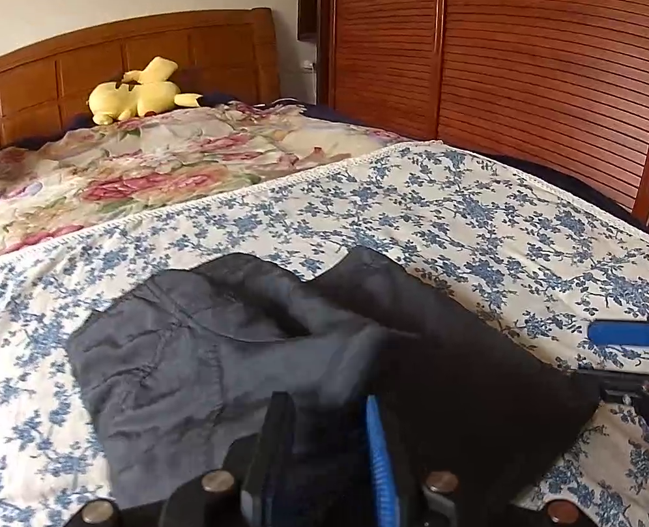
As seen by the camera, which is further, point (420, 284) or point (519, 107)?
point (519, 107)

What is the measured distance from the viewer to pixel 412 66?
1182 mm

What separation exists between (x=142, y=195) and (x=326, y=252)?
1.677 ft

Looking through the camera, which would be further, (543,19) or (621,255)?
(543,19)

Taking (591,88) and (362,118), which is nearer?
(591,88)

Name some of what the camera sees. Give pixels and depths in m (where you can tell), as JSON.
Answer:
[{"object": "slatted wardrobe", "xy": [533, 33], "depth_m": 0.757}, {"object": "floral quilt", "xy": [156, 157], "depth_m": 1.151}, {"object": "wooden headboard", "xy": [129, 59], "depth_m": 1.489}, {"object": "dark garment", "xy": [312, 365]}, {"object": "yellow plush toy", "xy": [139, 95], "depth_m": 1.430}]

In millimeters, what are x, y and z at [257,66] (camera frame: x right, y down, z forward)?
(-332, -982, 1797)

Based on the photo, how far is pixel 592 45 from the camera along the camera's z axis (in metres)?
0.634

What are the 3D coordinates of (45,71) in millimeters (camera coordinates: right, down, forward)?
(-1239, -894, 1308)

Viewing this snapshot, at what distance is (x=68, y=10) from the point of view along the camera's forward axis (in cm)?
128.5

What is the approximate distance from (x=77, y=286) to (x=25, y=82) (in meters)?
1.512

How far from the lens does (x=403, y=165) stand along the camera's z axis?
2.683 feet

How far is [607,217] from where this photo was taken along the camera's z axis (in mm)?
586

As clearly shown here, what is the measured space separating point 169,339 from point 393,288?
0.737ft

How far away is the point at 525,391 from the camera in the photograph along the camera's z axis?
0.877 feet

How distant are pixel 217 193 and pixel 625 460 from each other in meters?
0.803

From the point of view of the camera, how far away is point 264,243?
603 millimetres

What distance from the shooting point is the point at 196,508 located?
2.72 inches
